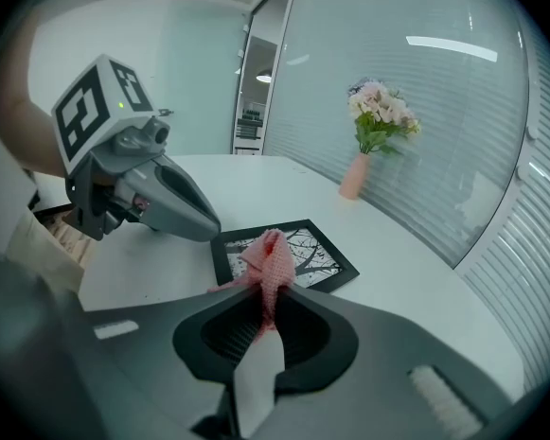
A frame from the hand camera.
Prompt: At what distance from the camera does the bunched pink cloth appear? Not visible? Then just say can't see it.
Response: Depth: 10.3 cm.

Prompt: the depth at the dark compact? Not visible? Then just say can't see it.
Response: can't see it

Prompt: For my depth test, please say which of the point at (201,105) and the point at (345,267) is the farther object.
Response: The point at (201,105) is farther.

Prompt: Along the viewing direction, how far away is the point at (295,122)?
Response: Around 61.8 cm.

